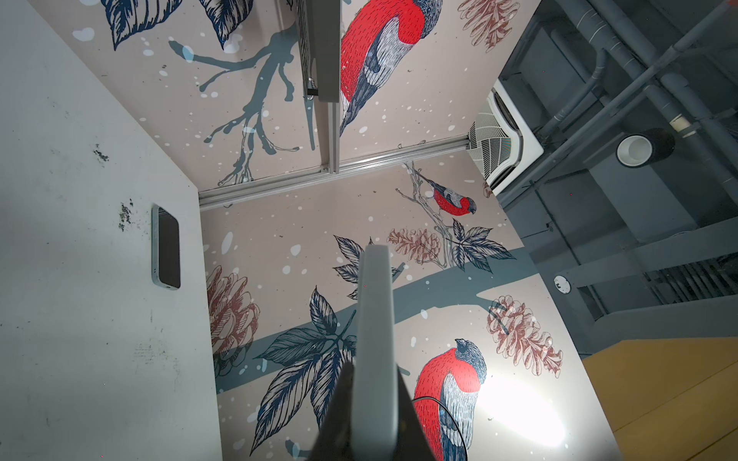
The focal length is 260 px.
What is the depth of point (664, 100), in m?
1.315
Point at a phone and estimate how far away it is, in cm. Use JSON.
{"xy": [165, 226], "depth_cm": 52.0}
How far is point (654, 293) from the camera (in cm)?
166.4
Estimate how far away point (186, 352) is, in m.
0.510
